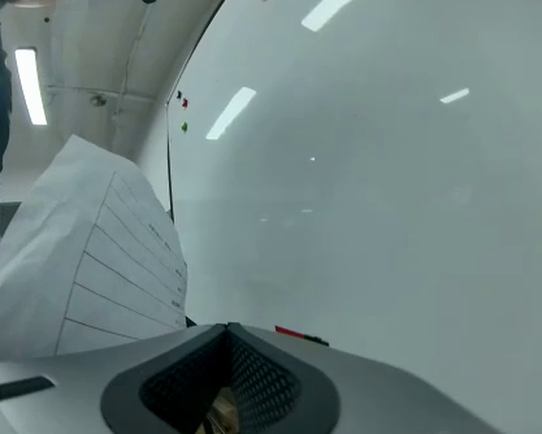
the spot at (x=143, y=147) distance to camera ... 2.432 m.
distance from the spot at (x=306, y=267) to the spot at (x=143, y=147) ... 3.090 m.
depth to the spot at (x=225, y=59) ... 0.373 m.
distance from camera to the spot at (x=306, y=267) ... 0.252 m.
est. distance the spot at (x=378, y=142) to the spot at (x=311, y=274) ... 0.168 m.
